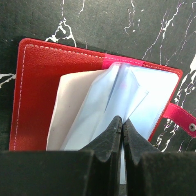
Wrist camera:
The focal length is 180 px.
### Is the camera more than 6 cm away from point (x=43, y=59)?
Yes.

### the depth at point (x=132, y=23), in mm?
Approx. 140 mm.

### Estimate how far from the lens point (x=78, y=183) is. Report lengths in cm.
Approx. 3.3 cm.

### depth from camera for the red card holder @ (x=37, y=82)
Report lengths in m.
Approx. 0.136 m.

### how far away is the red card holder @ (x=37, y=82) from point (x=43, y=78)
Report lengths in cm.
Approx. 0.6 cm.

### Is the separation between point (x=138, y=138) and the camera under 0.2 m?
Yes.

